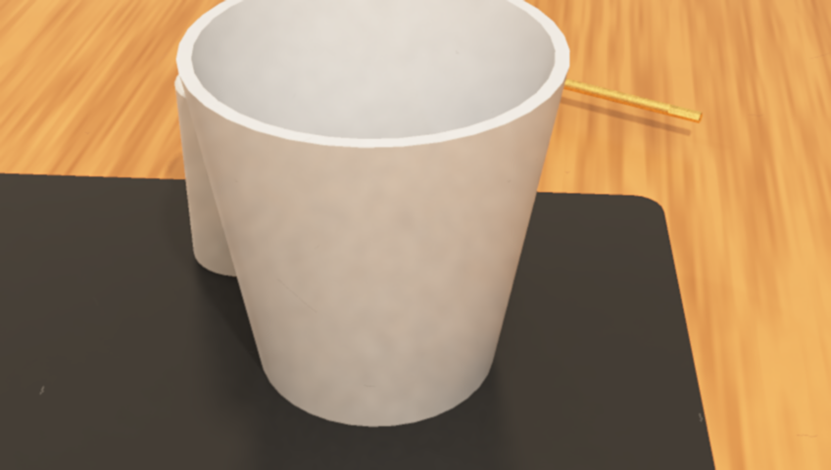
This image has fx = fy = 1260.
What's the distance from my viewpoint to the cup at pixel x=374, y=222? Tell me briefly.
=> The depth is 247 millimeters.
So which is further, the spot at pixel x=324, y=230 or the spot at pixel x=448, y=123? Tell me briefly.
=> That would be the spot at pixel x=448, y=123.
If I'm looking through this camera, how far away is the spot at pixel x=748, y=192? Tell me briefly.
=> I'd say 376 millimeters.
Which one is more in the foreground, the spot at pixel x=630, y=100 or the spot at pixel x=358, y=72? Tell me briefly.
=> The spot at pixel x=358, y=72 is closer.
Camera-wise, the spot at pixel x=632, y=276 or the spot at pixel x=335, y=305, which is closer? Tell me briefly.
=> The spot at pixel x=335, y=305 is closer.
